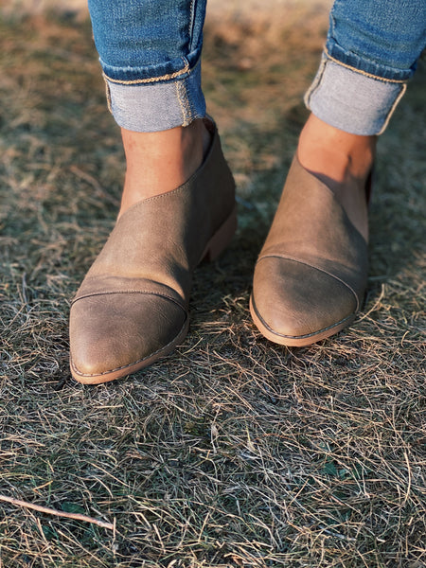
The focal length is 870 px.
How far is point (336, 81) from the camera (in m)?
0.78
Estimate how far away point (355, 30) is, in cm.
74.5
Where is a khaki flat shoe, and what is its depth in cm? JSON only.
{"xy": [150, 275], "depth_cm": 77.0}
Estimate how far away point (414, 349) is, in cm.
81.0
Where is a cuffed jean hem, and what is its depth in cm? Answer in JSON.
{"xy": [353, 97], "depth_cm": 78.3}
